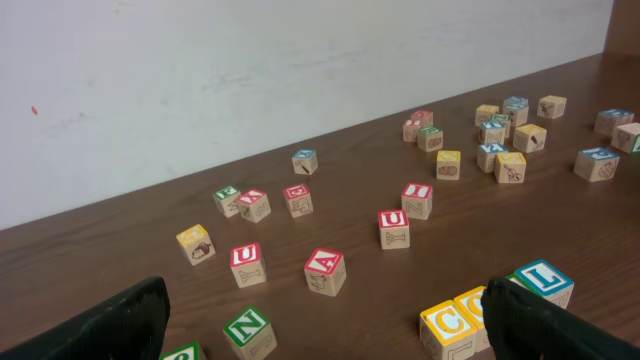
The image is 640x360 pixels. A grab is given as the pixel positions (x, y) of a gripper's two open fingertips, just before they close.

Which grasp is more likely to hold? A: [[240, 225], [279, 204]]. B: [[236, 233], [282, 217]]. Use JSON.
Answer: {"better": "A", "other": "misses"}

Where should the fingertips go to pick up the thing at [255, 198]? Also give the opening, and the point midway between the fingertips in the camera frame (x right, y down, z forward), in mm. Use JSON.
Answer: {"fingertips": [[233, 218], [277, 204]], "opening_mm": 60, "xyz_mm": [-89, 41, 436]}

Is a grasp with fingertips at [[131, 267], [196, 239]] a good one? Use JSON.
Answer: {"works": false, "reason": "finger_hits_object"}

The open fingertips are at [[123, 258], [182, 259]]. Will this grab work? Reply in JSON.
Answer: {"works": false, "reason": "finger_hits_object"}

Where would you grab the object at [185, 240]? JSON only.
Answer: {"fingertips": [[177, 260], [218, 239]]}

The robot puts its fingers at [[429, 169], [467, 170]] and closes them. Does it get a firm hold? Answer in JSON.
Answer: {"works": true}

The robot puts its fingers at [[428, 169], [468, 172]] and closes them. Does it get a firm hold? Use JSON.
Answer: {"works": true}

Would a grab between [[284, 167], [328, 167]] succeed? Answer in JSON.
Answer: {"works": true}

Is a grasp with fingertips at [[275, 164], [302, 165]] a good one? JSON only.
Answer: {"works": false, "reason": "finger_hits_object"}

